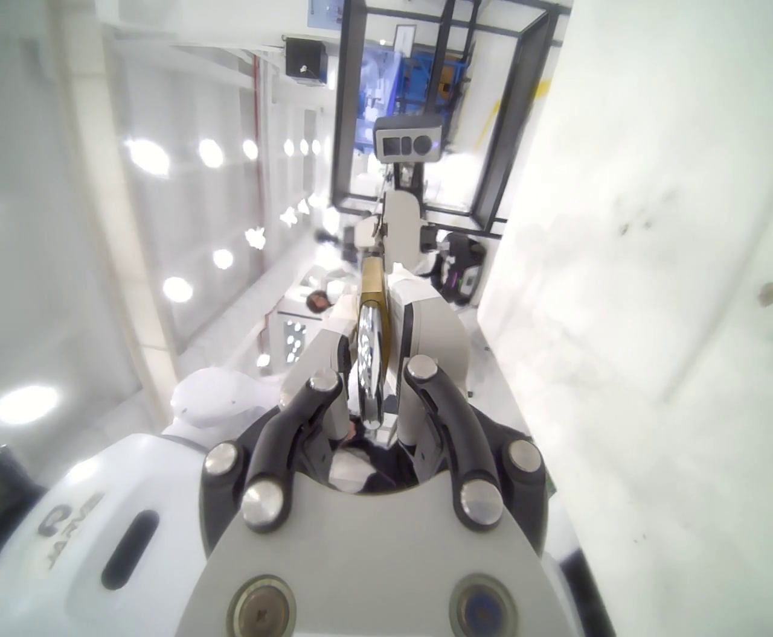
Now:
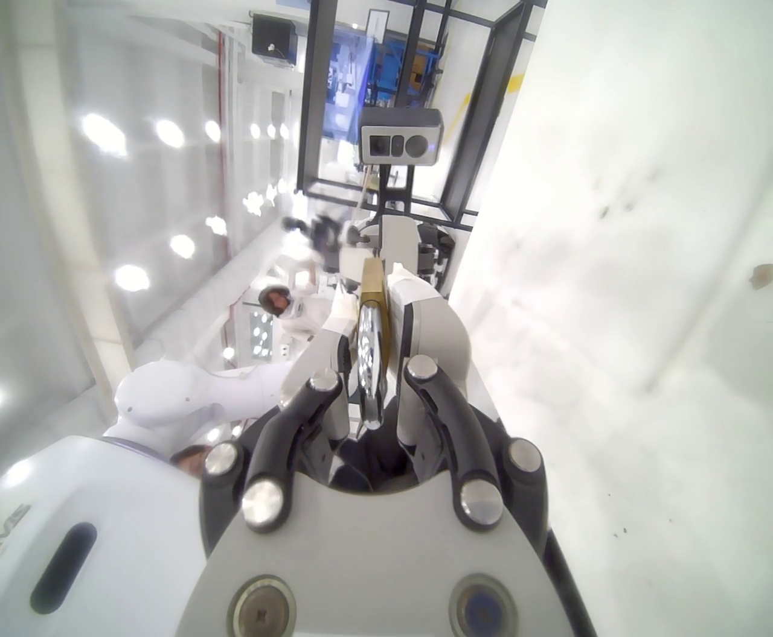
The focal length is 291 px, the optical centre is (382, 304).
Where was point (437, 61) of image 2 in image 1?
[465, 70]
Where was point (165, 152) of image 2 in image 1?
[207, 172]
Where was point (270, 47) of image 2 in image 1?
[303, 68]
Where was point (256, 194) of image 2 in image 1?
[291, 209]
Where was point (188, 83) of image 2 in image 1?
[227, 106]
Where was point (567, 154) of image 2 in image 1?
[589, 170]
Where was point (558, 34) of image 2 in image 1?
[578, 52]
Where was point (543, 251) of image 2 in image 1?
[567, 264]
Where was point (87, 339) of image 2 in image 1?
[137, 345]
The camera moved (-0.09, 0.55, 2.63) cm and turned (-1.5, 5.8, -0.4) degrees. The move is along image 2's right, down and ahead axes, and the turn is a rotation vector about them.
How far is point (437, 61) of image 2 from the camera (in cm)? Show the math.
Same point in image 1: (465, 70)
Lens distortion: too large to triangulate
Depth ~ 375.8 cm
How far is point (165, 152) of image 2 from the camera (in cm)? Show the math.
Same point in image 1: (207, 172)
Lens distortion: too large to triangulate
Depth ~ 363.1 cm
